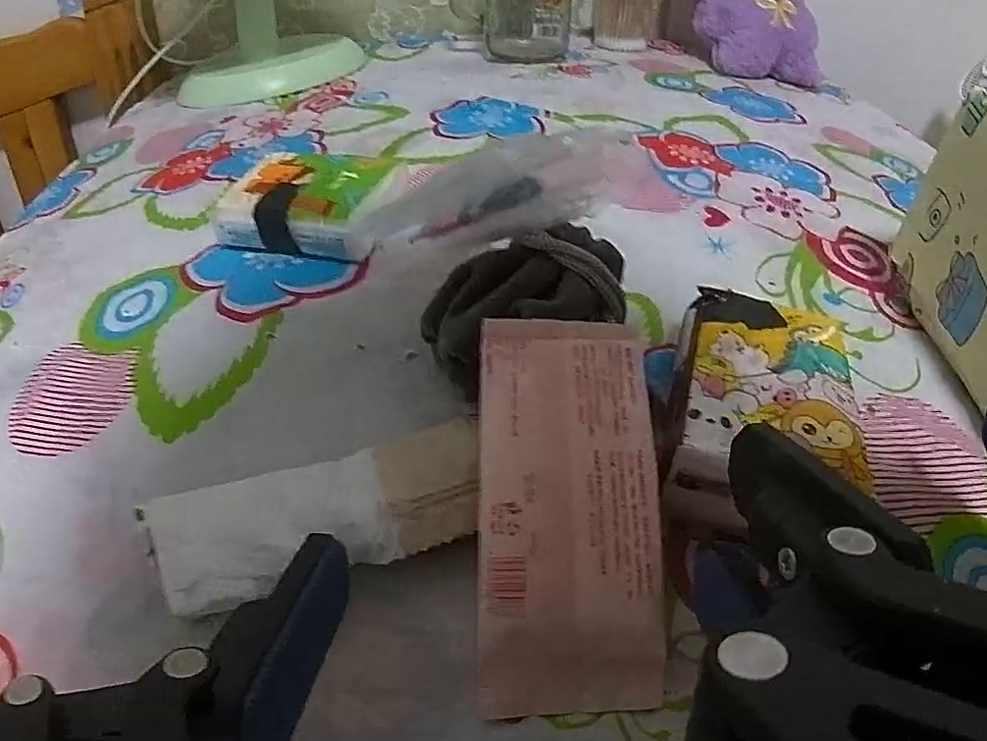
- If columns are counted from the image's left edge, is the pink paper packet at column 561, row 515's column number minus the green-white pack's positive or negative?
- Positive
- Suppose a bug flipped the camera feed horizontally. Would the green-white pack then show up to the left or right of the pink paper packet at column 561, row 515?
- Right
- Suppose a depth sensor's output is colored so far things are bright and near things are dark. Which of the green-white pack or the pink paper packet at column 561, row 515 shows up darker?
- The pink paper packet
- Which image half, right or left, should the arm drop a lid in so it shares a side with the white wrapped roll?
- Left
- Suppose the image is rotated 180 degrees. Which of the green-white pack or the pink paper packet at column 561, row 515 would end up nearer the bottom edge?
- The green-white pack
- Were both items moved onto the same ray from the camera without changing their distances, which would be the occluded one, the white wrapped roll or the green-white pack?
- The green-white pack
